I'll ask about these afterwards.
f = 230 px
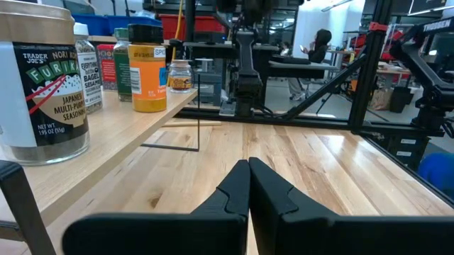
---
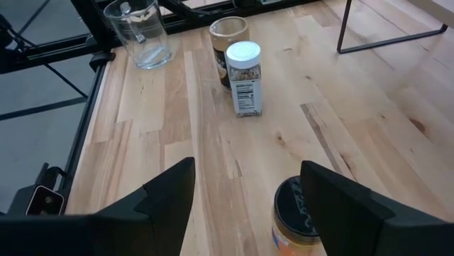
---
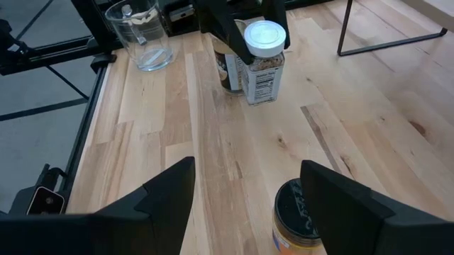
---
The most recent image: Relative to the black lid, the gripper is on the left.
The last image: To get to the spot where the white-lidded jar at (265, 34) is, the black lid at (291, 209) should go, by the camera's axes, 0.5 cm left, 15.9 cm up and 8.0 cm forward.
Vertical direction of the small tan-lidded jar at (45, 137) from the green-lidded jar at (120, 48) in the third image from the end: down
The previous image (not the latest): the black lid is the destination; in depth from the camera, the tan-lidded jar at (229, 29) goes closer
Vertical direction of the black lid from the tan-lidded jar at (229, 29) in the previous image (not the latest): down
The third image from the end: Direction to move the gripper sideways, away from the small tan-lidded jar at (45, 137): right.
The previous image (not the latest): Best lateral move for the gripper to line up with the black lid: right.
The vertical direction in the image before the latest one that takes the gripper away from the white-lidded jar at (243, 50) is down.
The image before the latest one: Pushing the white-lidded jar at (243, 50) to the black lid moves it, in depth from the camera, closer
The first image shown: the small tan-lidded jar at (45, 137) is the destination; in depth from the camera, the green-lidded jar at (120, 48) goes closer
